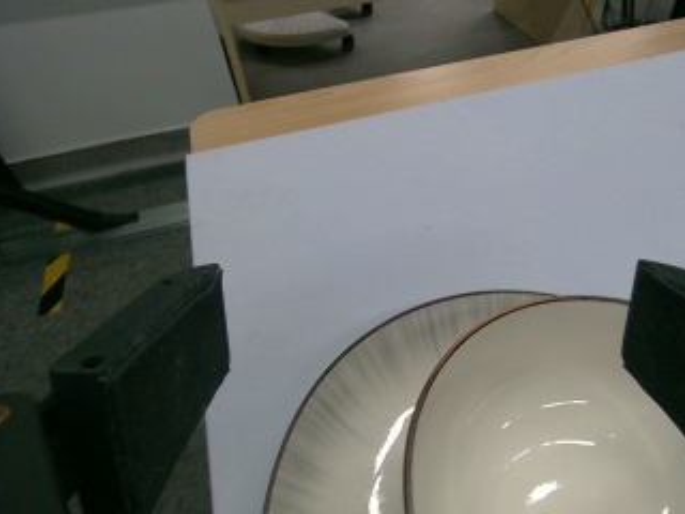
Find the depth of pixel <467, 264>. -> 0.248 m
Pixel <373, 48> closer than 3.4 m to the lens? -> yes
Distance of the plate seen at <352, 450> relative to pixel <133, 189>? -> 1.210 m
